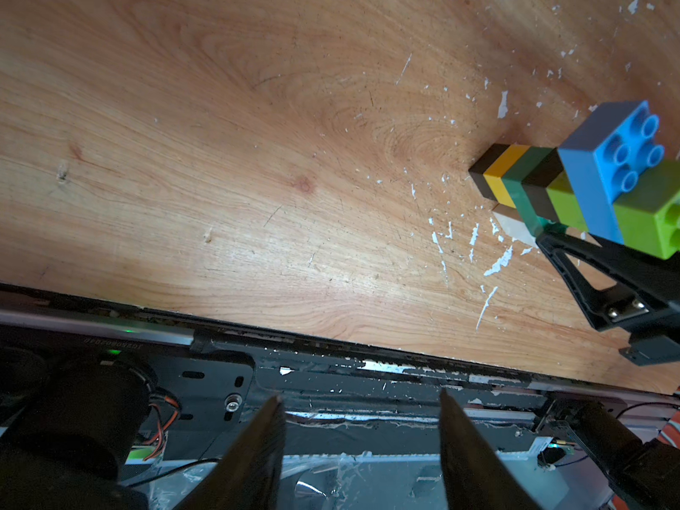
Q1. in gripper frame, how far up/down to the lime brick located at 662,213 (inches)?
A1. 1.6 in up.

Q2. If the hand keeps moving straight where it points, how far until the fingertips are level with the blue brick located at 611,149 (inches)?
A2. ~3.0 in.

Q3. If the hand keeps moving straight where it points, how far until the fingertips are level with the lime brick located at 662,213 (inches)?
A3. ~2.4 in.

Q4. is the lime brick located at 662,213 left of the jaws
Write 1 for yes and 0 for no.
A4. 0

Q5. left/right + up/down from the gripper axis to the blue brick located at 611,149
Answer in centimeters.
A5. 12.0 cm right, 6.6 cm up.

